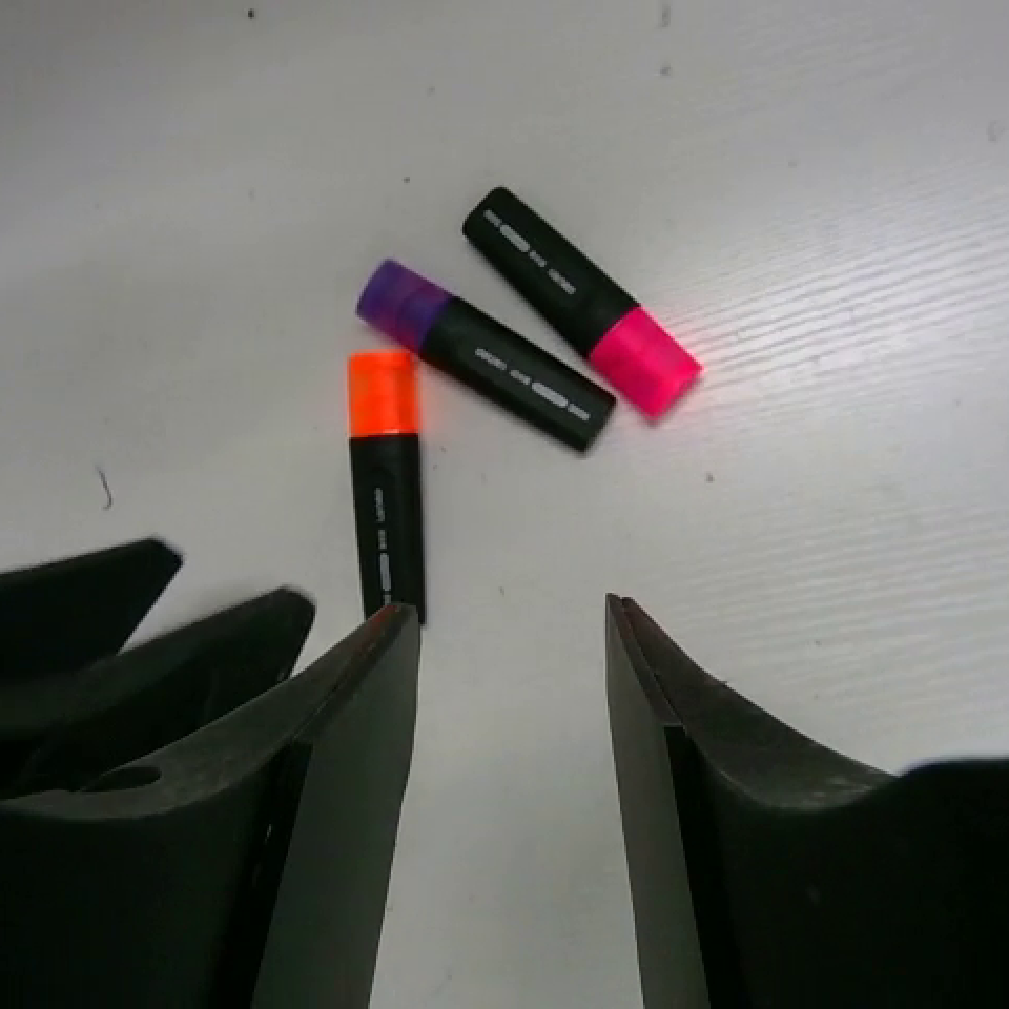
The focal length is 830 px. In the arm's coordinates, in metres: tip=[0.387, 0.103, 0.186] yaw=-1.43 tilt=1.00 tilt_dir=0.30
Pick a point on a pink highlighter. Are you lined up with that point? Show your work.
Pink highlighter: at (589, 310)
Spot straight below the gripper: (634, 607)
Error right in the picture ≈ -0.009 m
Error up in the picture ≈ 0.105 m
Picture right, in the arm's axes = (cos(yaw), sin(yaw)) = (cos(-1.43), sin(-1.43)) = (0.140, -0.990)
Picture up, in the arm's axes = (-sin(yaw), cos(yaw)) = (0.990, 0.140)
Move = error right × picture right + error up × picture up = -0.009 × (0.140, -0.990) + 0.105 × (0.990, 0.140) = (0.103, 0.024) m
New position = tip + move = (0.387, 0.103) + (0.103, 0.024) = (0.490, 0.127) m
Distance to move = √(0.103² + 0.024²) = 0.106 m
Lined up (within 0.02 m)? 0.106 ≥ 0.02, so no
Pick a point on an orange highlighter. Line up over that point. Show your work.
Orange highlighter: at (383, 400)
Spot straight below the gripper: (634, 607)
Error right in the picture ≈ -0.088 m
Error up in the picture ≈ 0.078 m
Picture right, in the arm's axes = (cos(yaw), sin(yaw)) = (cos(-1.43), sin(-1.43)) = (0.140, -0.990)
Picture up, in the arm's axes = (-sin(yaw), cos(yaw)) = (0.990, 0.140)
Move = error right × picture right + error up × picture up = -0.088 × (0.140, -0.990) + 0.078 × (0.990, 0.140) = (0.065, 0.098) m
New position = tip + move = (0.387, 0.103) + (0.065, 0.098) = (0.452, 0.201) m
Distance to move = √(0.065² + 0.098²) = 0.118 m
Lined up before moving (within 0.02 m)? 0.118 ≥ 0.02, so no
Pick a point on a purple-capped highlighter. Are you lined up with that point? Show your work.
Purple-capped highlighter: at (467, 345)
Spot straight below the gripper: (634, 607)
Error right in the picture ≈ -0.054 m
Error up in the picture ≈ 0.096 m
Picture right, in the arm's axes = (cos(yaw), sin(yaw)) = (cos(-1.43), sin(-1.43)) = (0.140, -0.990)
Picture up, in the arm's axes = (-sin(yaw), cos(yaw)) = (0.990, 0.140)
Move = error right × picture right + error up × picture up = -0.054 × (0.140, -0.990) + 0.096 × (0.990, 0.140) = (0.087, 0.067) m
New position = tip + move = (0.387, 0.103) + (0.087, 0.067) = (0.474, 0.170) m
Distance to move = √(0.087² + 0.067²) = 0.110 m
Lined up (within 0.02 m)? 0.110 ≥ 0.02, so no
